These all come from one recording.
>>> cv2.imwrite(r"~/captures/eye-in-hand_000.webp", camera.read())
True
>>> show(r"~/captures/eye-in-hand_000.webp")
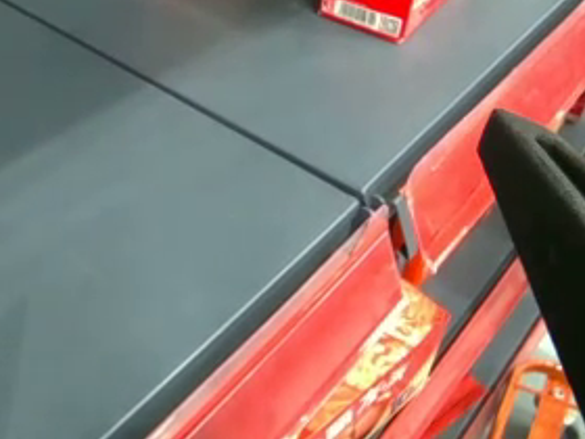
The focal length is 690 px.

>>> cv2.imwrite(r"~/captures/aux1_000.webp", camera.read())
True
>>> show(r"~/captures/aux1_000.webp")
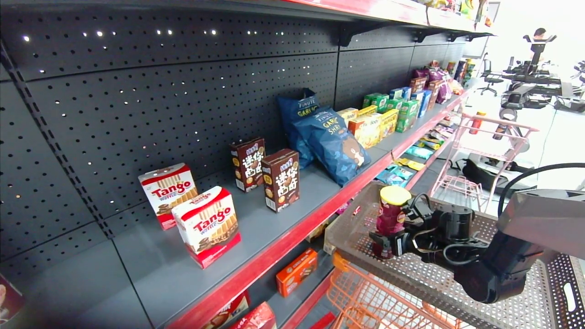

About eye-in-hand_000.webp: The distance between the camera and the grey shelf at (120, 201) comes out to 25.4 centimetres.
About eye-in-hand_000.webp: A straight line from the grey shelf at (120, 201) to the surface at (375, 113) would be 12.4 centimetres long.
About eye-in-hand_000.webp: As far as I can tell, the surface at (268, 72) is 32.5 centimetres from the camera.
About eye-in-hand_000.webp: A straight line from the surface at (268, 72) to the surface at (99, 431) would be 18.9 centimetres long.
